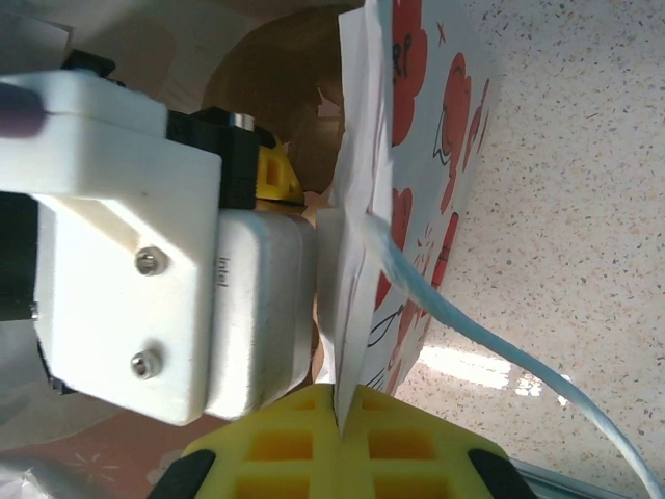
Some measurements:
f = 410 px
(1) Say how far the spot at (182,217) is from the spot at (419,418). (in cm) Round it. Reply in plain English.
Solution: The direct distance between the spot at (182,217) and the spot at (419,418) works out to 5 centimetres.
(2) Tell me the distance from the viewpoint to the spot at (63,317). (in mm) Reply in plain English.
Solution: The camera is separated from the spot at (63,317) by 84 millimetres.
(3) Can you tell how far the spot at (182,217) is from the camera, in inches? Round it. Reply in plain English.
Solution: The spot at (182,217) sits 3 inches from the camera.
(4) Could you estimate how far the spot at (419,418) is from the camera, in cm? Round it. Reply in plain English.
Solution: The z-distance from the camera to the spot at (419,418) is 7 centimetres.
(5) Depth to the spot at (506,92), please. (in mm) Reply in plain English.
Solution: The camera is separated from the spot at (506,92) by 284 millimetres.
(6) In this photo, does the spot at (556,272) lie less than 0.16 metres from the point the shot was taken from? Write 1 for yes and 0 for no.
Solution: 0
